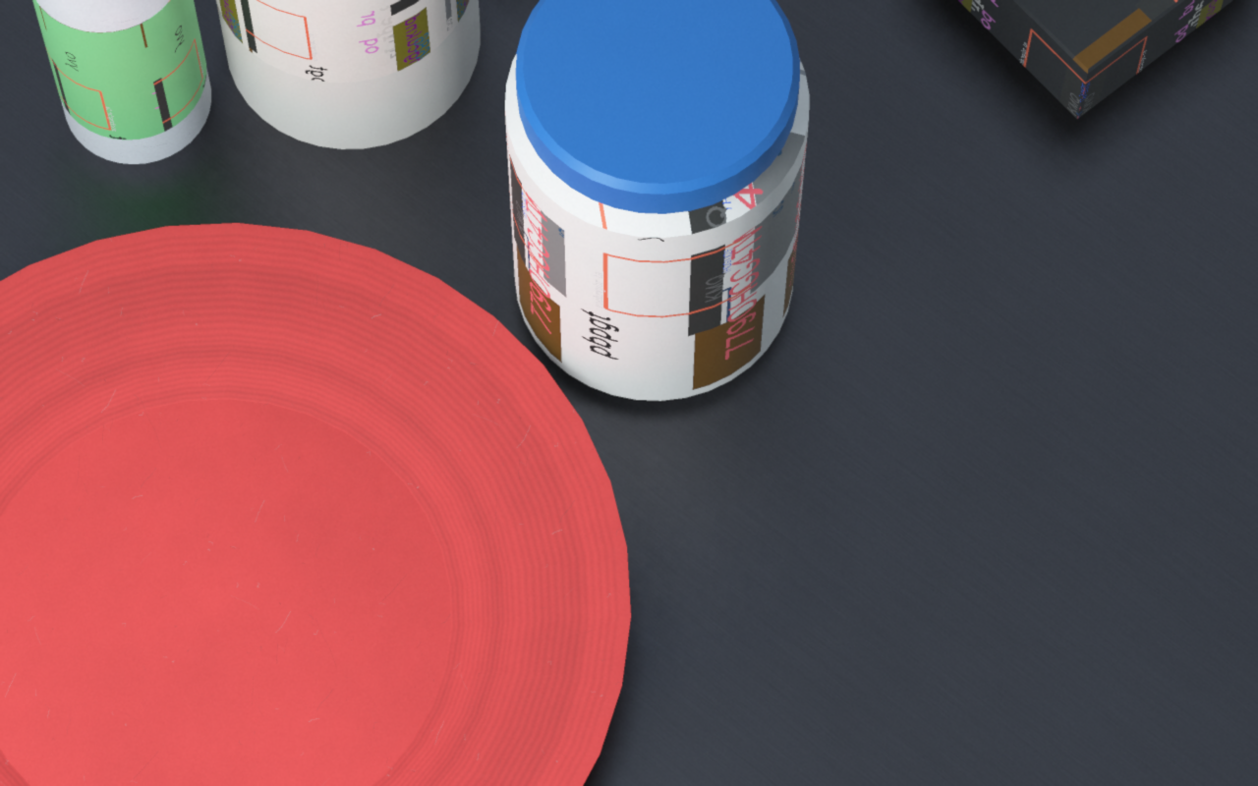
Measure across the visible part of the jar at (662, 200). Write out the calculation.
True size ≈ 7.8 cm
Opposite edges: (510, 200), (800, 200)
Size in the image = 800 − 510 = 290 px
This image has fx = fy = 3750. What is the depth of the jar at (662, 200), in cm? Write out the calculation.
Distance = focal length × true size ÷ size in the image = 3750 × 7.8 ÷ 290 = 100.9 cm
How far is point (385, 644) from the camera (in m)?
1.035
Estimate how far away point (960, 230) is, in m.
1.093
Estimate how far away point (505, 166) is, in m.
1.101
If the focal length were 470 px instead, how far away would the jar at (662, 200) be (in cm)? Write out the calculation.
Distance = focal length × true size ÷ size in the image = 470 × 7.8 ÷ 290 = 12.6 cm
